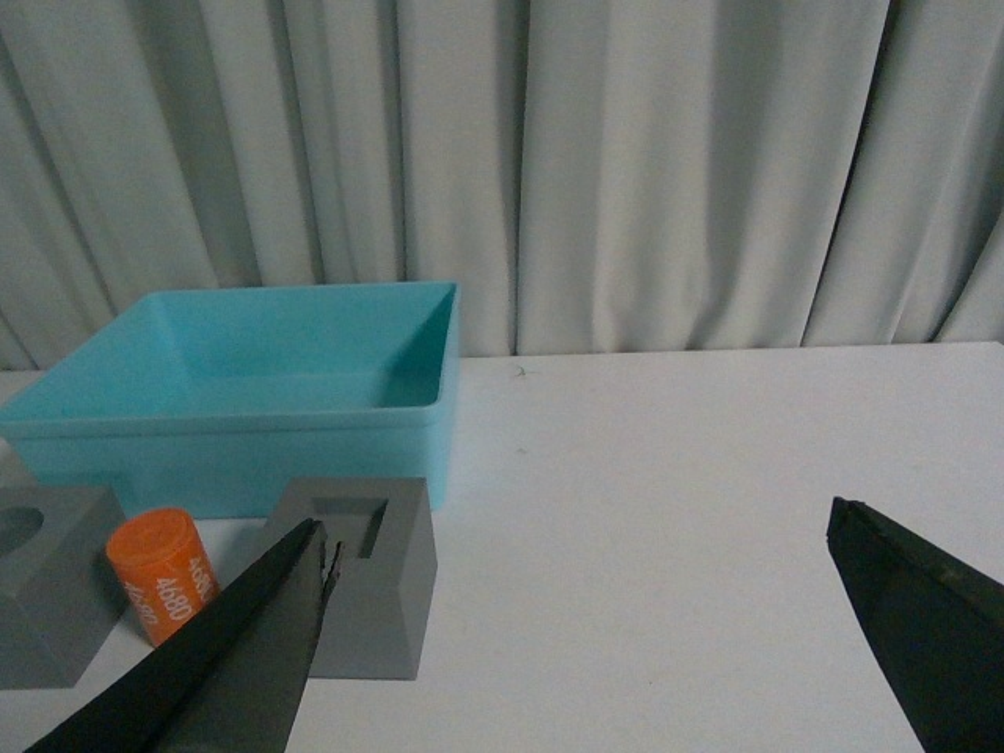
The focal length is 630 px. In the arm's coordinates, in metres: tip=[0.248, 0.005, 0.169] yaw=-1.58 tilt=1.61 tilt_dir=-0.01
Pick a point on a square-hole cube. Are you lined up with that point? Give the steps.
Square-hole cube: pixel (377, 590)
Where the gripper would land if it went straight down: below the picture
Gap right in the picture ≈ -0.078 m
Gap up in the picture ≈ 0.158 m
Picture right, in the arm's axes = (cos(yaw), sin(yaw)) = (cos(-1.58), sin(-1.58)) = (-0.009, -1.000)
Picture up, in the arm's axes = (-sin(yaw), cos(yaw)) = (1.000, -0.009)
Move = gap right × picture right + gap up × picture up = -0.078 × (-0.009, -1.000) + 0.158 × (1.000, -0.009) = (0.159, 0.077) m
Target = tip + move = (0.248, 0.005) + (0.159, 0.077) = (0.407, 0.082) m
Distance to move = √(0.159² + 0.077²) = 0.177 m
Lined up (within 0.02 m)? 0.177 ≥ 0.02, so no
